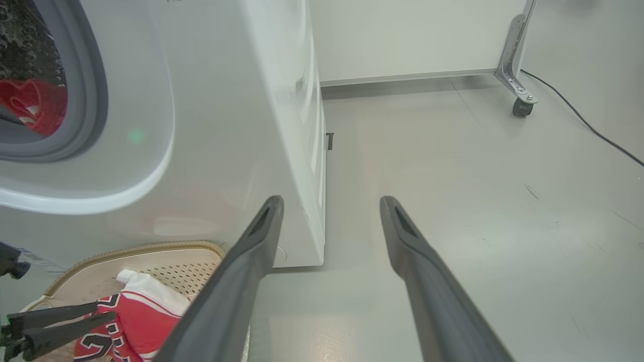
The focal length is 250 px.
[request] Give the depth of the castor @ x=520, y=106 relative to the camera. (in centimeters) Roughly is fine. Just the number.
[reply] 64
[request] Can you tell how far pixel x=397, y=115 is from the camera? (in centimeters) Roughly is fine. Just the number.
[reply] 72
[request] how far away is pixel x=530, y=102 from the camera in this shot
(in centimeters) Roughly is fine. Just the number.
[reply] 62
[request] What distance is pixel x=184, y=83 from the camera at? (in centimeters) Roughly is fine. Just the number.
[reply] 18
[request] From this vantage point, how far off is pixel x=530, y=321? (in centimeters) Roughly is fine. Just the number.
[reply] 33
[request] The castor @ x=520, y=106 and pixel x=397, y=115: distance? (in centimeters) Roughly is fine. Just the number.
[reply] 32
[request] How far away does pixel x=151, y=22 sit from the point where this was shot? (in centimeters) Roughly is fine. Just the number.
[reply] 15
